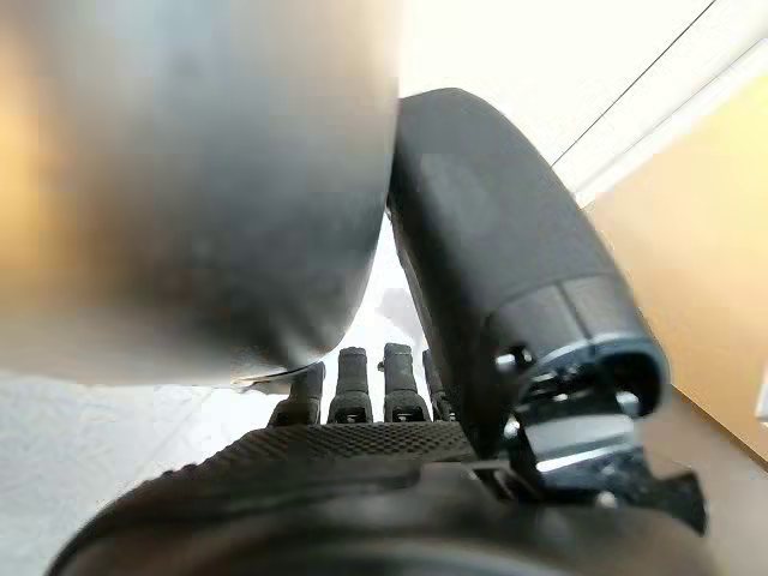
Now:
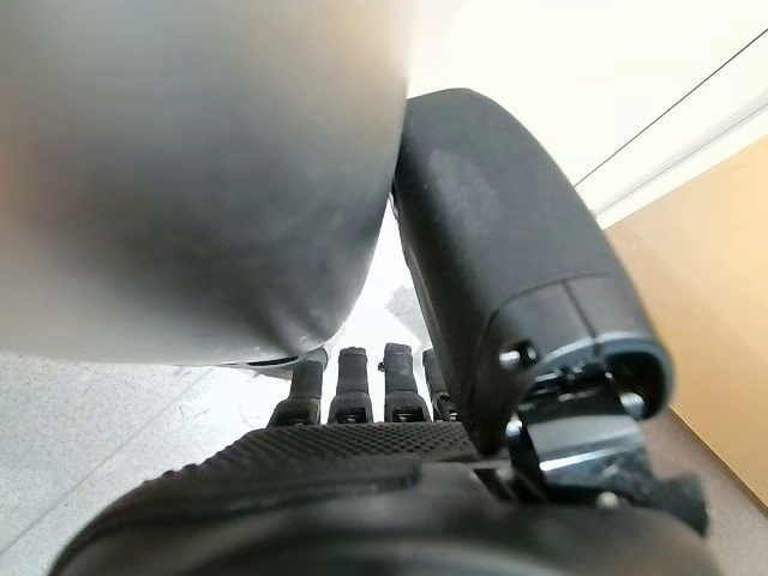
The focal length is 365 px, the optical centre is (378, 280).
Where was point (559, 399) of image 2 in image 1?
on the gripper
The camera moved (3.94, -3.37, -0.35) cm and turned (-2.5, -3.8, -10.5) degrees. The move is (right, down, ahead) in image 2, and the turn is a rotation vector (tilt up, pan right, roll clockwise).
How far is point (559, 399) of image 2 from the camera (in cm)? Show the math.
Match in image 1: it moves with the camera, so can't triangulate
Depth ≈ 4.7 cm
